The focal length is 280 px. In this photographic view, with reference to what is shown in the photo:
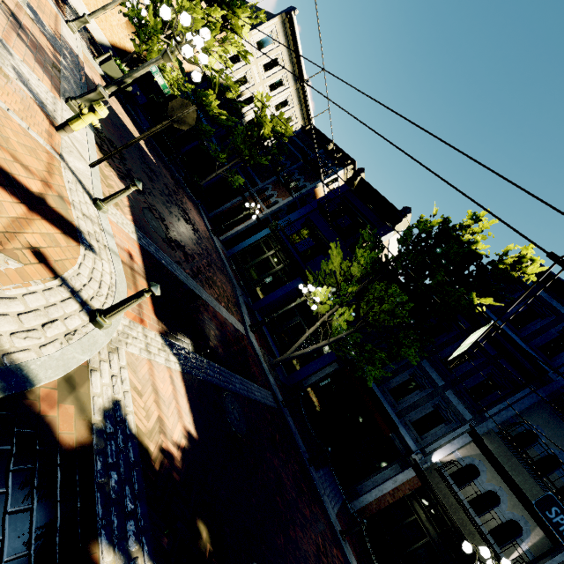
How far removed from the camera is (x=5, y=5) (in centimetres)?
631

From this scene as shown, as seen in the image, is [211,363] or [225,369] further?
[225,369]

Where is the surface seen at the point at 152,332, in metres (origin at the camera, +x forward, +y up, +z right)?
(4.74, -0.85, -2.18)

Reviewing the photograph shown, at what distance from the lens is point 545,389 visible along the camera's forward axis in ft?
39.7

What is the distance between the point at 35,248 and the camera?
3.30 m

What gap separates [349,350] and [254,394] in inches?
216

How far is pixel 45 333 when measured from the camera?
9.06 feet

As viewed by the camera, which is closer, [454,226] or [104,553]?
[104,553]

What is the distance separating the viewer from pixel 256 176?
79.6 ft

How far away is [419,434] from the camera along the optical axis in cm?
1260

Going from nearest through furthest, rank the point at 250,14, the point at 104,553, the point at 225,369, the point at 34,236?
the point at 104,553 → the point at 34,236 → the point at 225,369 → the point at 250,14

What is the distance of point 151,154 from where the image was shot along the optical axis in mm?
14141

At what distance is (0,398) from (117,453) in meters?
1.19

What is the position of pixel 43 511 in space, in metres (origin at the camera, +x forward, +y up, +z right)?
(2.00, -1.63, -1.69)

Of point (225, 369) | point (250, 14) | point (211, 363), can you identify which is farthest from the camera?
point (250, 14)

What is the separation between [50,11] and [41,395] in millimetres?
14655

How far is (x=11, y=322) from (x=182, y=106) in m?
5.07

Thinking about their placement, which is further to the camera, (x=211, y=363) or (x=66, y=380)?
(x=211, y=363)

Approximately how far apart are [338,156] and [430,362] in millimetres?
16868

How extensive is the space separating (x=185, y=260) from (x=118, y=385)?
638cm

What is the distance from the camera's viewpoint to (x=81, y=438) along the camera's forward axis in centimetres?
256

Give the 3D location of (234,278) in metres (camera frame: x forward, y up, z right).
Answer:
(17.39, 0.24, -2.91)

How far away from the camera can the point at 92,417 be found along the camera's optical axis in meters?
2.79
